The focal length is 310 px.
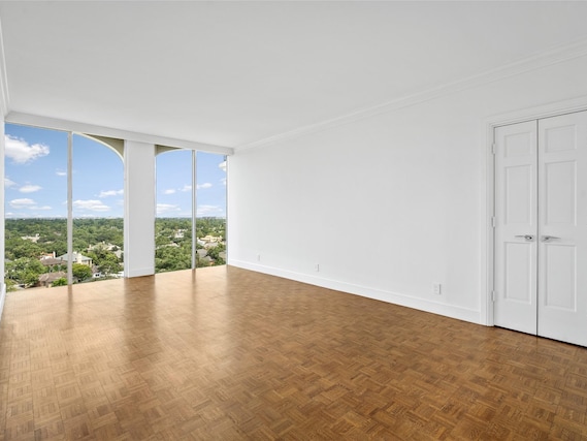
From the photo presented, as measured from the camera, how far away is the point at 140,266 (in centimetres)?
653

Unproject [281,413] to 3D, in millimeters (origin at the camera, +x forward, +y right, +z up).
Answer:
(2020, -79, -1240)

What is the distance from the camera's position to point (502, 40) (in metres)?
2.86

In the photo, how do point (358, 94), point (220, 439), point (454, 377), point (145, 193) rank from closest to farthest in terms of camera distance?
point (220, 439)
point (454, 377)
point (358, 94)
point (145, 193)

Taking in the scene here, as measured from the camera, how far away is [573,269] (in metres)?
3.01

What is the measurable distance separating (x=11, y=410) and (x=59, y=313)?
7.87 feet

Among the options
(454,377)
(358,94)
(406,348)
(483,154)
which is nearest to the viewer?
(454,377)

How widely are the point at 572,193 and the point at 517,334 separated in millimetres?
1525

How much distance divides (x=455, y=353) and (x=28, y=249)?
6.45 meters

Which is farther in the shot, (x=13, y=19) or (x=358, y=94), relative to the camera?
(x=358, y=94)

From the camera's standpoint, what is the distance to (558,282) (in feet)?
10.1

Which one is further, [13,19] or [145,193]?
[145,193]

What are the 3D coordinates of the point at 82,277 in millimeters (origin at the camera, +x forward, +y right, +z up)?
(5855, -3905, -1050)

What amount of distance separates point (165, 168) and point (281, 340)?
5189mm

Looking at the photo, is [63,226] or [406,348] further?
[63,226]

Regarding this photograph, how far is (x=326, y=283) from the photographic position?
5478mm

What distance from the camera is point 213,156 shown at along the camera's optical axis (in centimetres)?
774

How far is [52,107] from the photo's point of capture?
15.7 feet

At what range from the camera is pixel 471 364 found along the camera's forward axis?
2.66 meters

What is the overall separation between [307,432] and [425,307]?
110 inches

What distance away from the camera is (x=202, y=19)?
260 cm

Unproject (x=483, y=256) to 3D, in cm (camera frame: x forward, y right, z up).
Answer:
(356, 217, -41)

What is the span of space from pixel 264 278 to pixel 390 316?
2.97 meters
